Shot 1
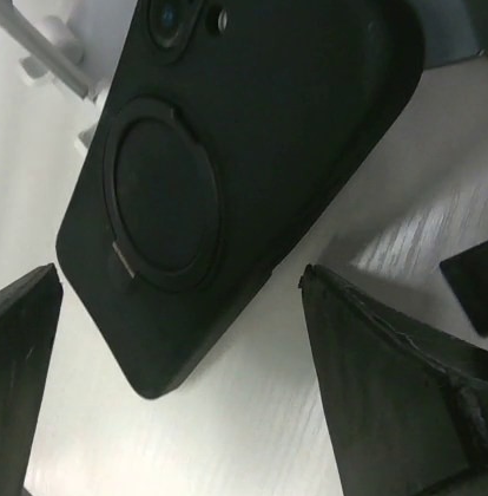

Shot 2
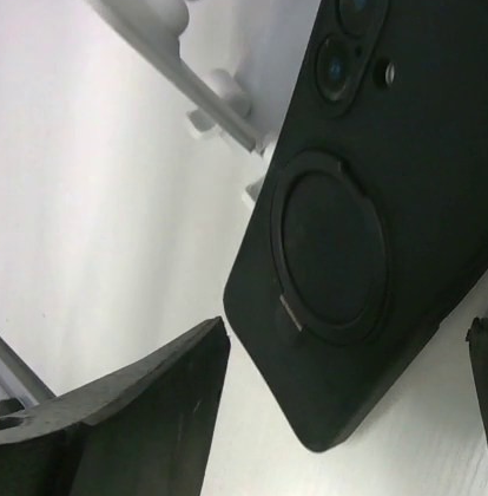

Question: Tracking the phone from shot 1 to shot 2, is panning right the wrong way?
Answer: no

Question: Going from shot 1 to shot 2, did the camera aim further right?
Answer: no

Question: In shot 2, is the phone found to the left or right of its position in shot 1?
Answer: right

